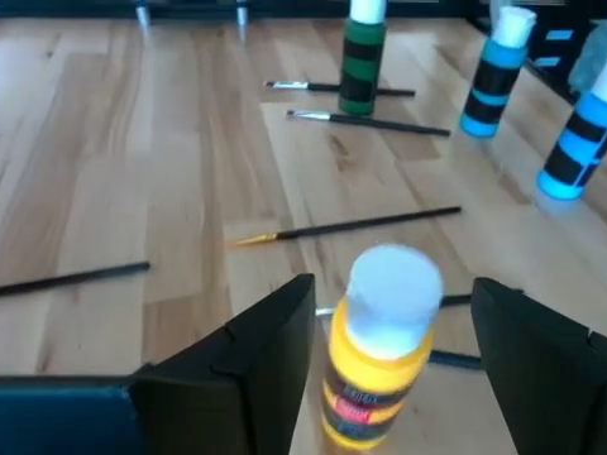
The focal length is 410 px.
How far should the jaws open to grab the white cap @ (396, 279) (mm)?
Approximately 25 millimetres.

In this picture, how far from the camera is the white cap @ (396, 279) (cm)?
Approximately 11.6 centimetres.

